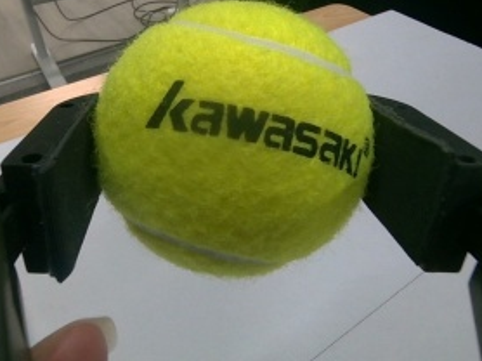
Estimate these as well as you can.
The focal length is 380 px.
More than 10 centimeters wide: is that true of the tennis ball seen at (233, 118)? no
